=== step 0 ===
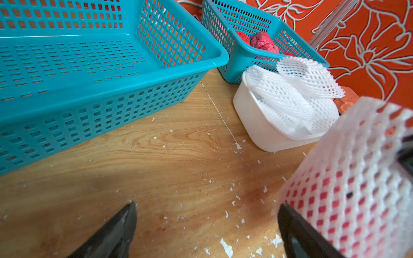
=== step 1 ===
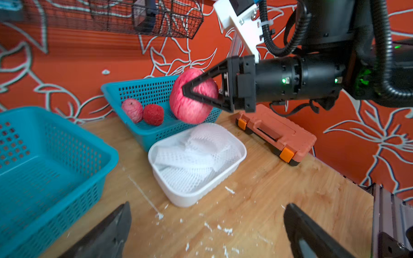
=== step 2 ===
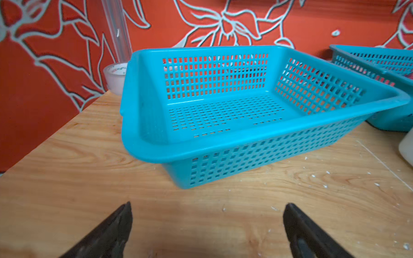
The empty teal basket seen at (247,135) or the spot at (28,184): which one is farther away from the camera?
the spot at (28,184)
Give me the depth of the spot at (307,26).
around 0.404m
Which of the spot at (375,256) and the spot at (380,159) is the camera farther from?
the spot at (380,159)
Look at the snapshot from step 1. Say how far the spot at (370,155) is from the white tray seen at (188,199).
around 0.641m
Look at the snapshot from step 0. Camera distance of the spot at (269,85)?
around 0.257m
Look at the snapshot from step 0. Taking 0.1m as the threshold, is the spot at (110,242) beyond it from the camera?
no
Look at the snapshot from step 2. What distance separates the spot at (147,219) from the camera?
around 0.173m
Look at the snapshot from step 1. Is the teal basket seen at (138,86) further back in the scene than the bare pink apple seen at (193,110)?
yes
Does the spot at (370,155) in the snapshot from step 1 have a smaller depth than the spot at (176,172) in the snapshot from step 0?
no
